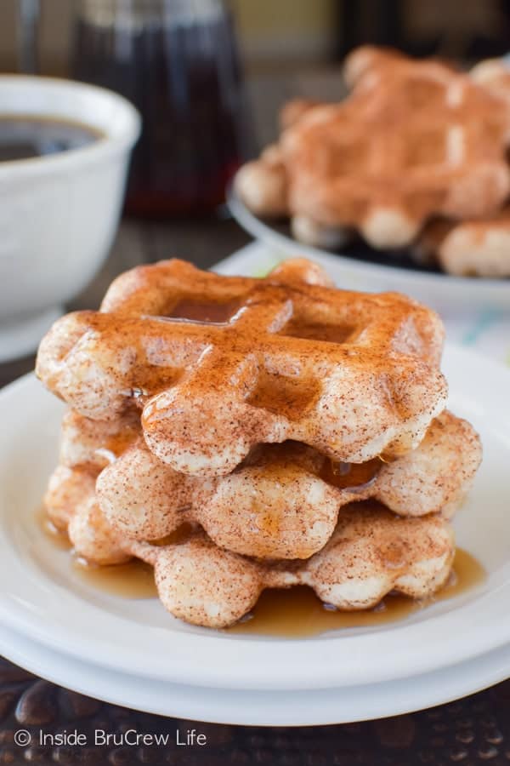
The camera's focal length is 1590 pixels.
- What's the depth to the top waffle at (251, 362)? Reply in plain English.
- Roughly 370 mm.
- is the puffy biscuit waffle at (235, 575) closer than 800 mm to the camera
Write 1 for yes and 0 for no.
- 1
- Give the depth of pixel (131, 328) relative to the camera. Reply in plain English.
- It's 383 mm away.
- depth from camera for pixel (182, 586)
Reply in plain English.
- Looks like 361 mm.
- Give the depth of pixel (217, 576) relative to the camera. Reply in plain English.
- Somewhere near 366 mm.
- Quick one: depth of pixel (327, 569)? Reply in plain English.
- Its depth is about 370 mm.
